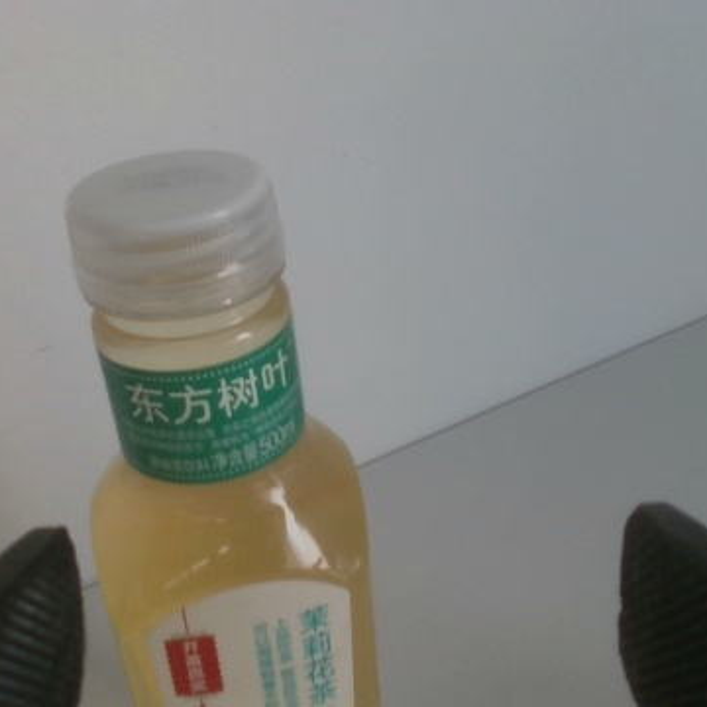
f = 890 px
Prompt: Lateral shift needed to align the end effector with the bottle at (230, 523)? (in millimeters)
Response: 23 mm to the left

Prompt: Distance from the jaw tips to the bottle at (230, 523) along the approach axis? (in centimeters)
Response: around 5.4 cm

